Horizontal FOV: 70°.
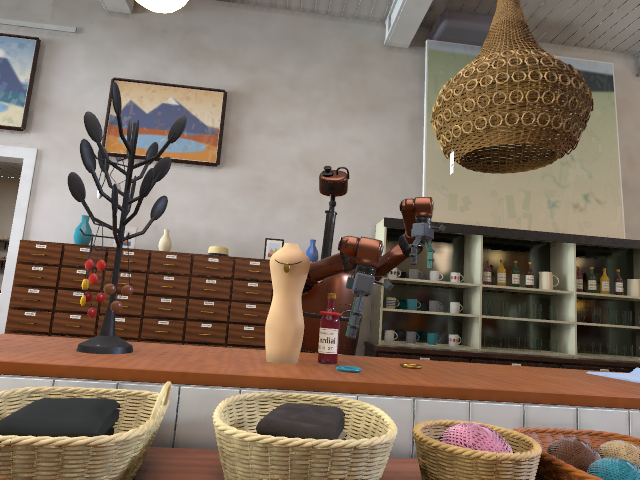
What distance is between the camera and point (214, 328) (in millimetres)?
3513

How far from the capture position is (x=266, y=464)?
2.541 feet

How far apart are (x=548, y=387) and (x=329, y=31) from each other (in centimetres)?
399.4

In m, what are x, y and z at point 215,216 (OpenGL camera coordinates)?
(-0.938, 0.211, -4.076)

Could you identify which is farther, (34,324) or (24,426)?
(34,324)

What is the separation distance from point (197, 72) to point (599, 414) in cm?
410.0

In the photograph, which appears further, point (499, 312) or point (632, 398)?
point (499, 312)

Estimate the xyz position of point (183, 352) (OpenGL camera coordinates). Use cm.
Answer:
(-47.7, -39.3, -158.7)

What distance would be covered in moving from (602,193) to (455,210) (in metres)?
1.44

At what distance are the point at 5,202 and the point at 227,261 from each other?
6162 mm

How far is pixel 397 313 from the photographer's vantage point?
13.471 ft

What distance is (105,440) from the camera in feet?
2.42

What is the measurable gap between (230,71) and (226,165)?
3.006ft

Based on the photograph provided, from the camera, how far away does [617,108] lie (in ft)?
15.22

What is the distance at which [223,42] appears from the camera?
14.152 feet

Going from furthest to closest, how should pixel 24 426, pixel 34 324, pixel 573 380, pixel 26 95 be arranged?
pixel 26 95 → pixel 34 324 → pixel 573 380 → pixel 24 426

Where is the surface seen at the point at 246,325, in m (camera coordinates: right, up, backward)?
(-0.573, -0.667, -3.541)

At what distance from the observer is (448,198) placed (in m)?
4.04

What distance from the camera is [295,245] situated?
1559 mm

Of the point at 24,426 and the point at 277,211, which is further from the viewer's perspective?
the point at 277,211

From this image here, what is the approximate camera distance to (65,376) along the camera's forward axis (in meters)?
1.15

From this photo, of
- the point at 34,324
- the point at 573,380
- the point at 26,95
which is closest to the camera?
the point at 573,380

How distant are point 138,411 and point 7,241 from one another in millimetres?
7912
